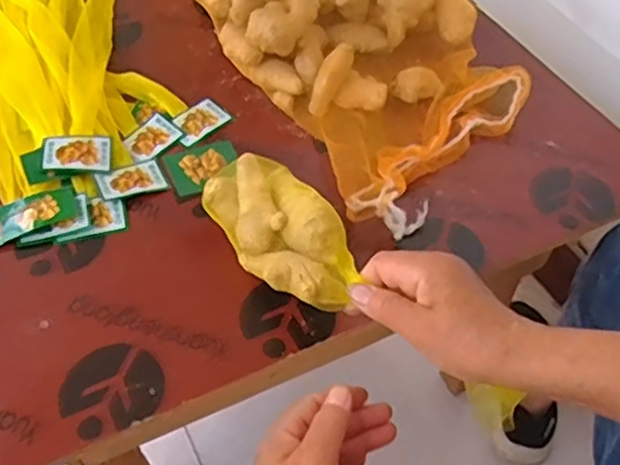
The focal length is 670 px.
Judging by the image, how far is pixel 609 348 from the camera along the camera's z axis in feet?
1.212

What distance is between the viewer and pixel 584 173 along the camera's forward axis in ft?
1.934

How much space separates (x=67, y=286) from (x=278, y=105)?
256 millimetres

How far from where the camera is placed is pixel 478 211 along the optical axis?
1.849 feet

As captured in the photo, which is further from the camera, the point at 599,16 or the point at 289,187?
the point at 599,16

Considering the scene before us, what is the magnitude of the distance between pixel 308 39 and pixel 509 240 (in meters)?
0.264

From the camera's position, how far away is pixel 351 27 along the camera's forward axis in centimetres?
68.1

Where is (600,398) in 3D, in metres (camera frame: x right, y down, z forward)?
(0.160, 0.092, 0.367)

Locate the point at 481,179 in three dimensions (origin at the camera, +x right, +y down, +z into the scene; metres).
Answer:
(0.150, -0.047, 0.586)

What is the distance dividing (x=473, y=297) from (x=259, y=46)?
0.341 metres

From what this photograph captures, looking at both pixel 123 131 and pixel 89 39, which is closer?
pixel 123 131

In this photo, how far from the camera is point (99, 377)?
46.7 cm

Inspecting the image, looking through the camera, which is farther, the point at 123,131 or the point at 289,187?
the point at 123,131

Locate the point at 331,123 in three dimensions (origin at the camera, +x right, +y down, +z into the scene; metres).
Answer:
(0.019, -0.095, 0.586)

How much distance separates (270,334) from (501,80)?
1.078 ft

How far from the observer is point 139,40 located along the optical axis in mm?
721

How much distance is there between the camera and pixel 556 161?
59.5 centimetres

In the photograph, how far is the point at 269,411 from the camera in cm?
93.5

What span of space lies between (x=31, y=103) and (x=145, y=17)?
195 millimetres

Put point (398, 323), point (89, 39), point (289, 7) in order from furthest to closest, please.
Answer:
point (89, 39), point (289, 7), point (398, 323)

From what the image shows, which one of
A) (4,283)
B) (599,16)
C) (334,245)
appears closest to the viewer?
(334,245)

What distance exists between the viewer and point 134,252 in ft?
1.763

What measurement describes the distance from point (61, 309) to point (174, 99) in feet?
0.777
